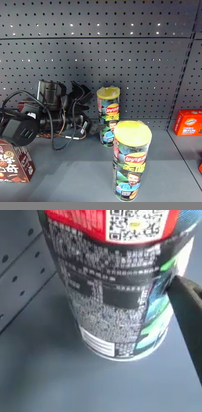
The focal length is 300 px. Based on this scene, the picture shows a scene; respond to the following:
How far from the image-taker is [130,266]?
100mm

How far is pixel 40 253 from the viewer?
0.218m

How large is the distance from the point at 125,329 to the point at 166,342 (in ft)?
0.288

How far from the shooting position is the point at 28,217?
0.602ft

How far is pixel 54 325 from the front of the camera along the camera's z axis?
8.78 inches

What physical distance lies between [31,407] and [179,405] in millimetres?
94

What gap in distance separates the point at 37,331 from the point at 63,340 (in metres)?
0.021

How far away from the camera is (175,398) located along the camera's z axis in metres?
0.202

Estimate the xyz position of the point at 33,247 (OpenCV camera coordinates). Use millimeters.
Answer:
(-48, -46, 207)

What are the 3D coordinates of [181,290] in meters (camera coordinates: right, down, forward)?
(0.030, -0.008, 0.123)

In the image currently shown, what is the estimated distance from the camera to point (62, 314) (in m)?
0.228

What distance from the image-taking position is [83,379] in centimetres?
20.4

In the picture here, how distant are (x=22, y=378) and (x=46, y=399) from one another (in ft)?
0.074

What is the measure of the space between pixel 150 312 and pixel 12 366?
0.117 meters

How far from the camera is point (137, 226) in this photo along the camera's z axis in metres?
0.084

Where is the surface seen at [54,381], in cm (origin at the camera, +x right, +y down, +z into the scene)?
(-3.2, 4.9, 20.2)

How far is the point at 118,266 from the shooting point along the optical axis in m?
0.099
